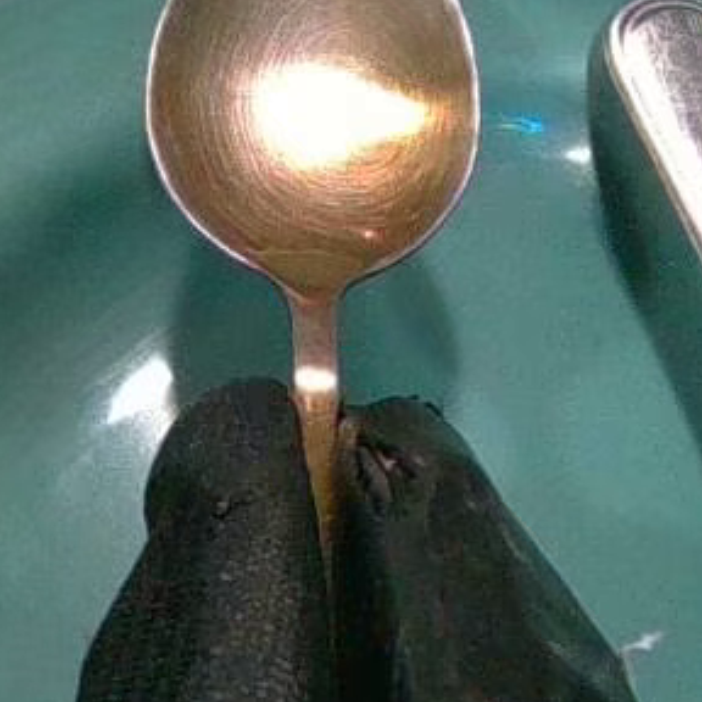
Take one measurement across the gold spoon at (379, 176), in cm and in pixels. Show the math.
Physical size ~ 3.2 cm
Opposite edges: (221, 247), (477, 133)
Size in the image = sqrt((477 - 221)**2 + (247 - 133)**2) = 280 px
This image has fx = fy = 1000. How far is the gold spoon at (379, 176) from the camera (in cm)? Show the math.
Distance from the camera = focal length * physical size / size in the image = 1000 * 3.2 / 280 = 11.4 cm
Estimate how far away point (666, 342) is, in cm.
13.3
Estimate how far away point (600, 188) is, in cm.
14.4
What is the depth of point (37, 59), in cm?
13.6
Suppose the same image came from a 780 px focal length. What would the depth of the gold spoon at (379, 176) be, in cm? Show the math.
Distance from the camera = focal length * physical size / size in the image = 780 * 3.2 / 280 = 8.9 cm
